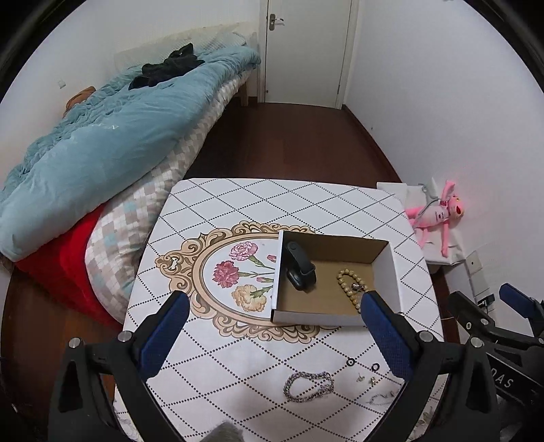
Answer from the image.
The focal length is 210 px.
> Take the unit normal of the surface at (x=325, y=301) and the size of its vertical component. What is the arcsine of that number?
around 89°
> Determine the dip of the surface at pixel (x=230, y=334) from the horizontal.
around 0°
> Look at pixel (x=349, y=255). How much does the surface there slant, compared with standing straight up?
around 4°
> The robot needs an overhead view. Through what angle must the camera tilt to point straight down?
around 40°
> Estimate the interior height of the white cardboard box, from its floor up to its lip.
around 2.7 in
